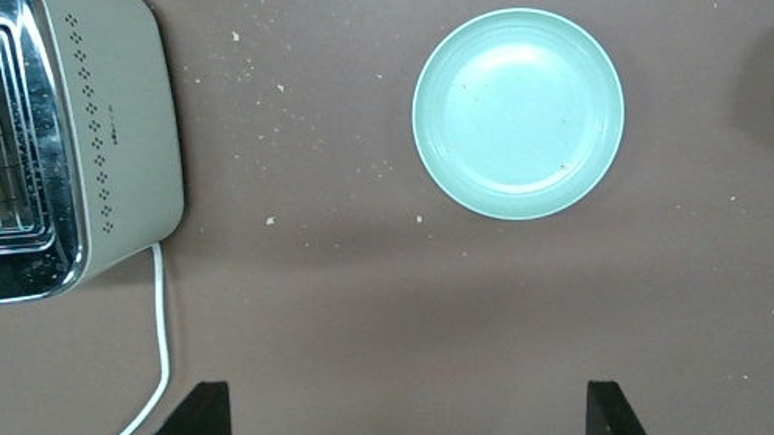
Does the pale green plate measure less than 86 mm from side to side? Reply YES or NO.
NO
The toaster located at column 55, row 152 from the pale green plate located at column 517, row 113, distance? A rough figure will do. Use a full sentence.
Taking depth into account, the toaster and the pale green plate are 382 mm apart.
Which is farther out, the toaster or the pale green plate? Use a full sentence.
Between the toaster and the pale green plate, the object deeper in the scene is the pale green plate.
